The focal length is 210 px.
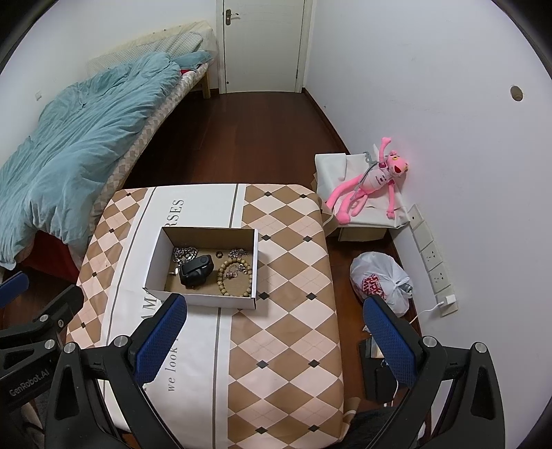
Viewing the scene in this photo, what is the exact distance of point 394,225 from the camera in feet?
2.623

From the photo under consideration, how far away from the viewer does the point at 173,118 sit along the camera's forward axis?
1.625m

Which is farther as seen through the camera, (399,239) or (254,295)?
(399,239)

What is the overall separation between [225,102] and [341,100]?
1.210m

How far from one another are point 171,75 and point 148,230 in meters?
1.125

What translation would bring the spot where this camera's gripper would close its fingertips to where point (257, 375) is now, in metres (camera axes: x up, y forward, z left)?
(-0.188, 0.157, 0.027)

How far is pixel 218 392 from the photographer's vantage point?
26.4 cm

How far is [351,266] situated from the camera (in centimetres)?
85.4

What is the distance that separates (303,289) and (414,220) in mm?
637

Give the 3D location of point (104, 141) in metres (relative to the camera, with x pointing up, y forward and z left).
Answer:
(0.300, 0.467, 0.545)

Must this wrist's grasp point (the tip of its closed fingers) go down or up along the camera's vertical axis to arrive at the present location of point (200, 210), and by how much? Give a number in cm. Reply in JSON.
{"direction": "up", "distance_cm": 9.3}

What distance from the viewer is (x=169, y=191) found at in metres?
0.493

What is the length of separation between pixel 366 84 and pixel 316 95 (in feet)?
3.162

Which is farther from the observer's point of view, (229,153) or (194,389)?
(229,153)

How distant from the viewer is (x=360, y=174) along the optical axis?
878 mm

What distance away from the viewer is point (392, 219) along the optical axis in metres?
0.804

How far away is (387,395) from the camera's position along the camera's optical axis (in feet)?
1.806

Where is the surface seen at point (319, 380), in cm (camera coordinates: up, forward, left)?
(-23.7, 28.4, -7.4)

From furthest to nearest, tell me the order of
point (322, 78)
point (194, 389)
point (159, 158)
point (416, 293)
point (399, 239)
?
point (322, 78) > point (159, 158) > point (399, 239) > point (416, 293) > point (194, 389)

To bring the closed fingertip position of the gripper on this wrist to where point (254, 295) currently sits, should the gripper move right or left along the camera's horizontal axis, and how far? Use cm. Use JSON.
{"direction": "left", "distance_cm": 2.9}

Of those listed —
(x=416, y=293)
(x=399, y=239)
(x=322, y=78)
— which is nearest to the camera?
(x=416, y=293)

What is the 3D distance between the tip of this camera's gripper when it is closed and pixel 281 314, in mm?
240

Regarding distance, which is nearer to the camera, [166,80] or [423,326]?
[423,326]

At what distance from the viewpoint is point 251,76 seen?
1847 millimetres

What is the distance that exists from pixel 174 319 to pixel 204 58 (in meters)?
2.125

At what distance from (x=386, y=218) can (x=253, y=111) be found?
5.012 ft

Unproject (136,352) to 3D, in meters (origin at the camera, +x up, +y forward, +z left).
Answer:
(-0.045, 0.059, 0.052)
